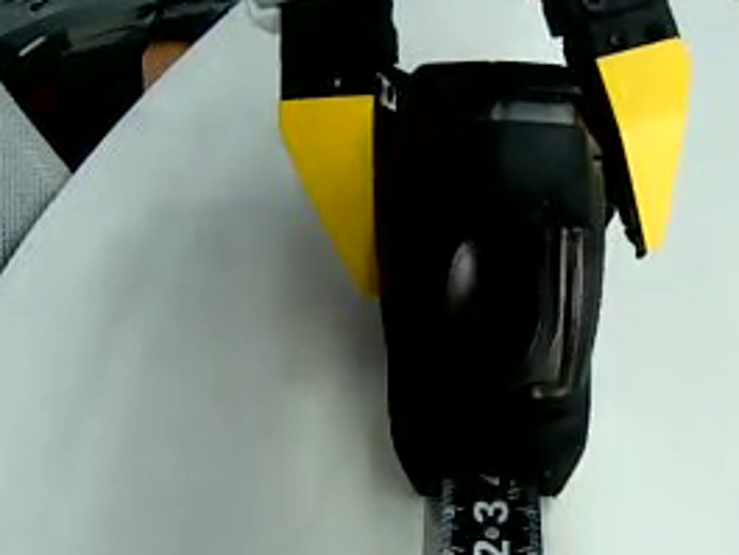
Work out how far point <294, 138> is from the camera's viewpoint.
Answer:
5.0 inches
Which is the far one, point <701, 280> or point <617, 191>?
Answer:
point <701, 280>
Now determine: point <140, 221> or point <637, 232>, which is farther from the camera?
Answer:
point <140, 221>
